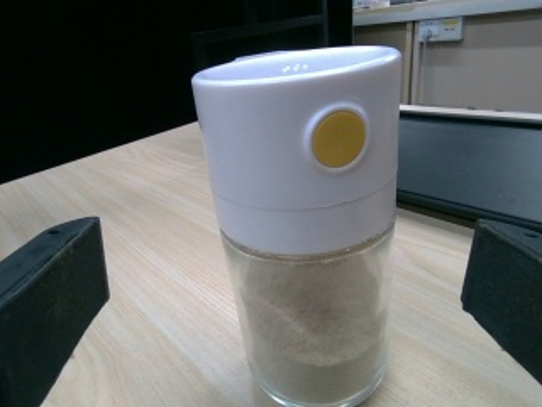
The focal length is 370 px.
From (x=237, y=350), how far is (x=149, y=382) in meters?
0.04

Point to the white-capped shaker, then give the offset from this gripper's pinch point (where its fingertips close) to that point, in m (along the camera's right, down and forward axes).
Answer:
(300, 229), offset (0.006, 0.000, -0.017)

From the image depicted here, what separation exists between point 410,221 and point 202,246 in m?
0.14

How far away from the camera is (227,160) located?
0.305ft

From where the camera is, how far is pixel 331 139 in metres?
0.09

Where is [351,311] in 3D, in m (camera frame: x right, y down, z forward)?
(0.024, 0.033, 0.114)

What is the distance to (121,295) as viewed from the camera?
21.4 cm

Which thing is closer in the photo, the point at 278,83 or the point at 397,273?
the point at 278,83

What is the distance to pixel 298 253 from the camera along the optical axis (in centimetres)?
10.0

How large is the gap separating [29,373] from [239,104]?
0.220 feet

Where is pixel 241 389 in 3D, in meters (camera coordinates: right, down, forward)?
(-0.013, 0.078, 0.153)

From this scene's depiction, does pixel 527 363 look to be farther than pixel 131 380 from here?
No

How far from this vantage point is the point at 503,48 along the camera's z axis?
4.370 ft

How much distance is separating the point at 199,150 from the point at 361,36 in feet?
4.78

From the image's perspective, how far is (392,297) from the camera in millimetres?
192

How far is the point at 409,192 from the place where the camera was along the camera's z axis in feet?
0.90

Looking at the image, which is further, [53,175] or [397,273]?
[53,175]

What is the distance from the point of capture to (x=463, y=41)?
1399 millimetres
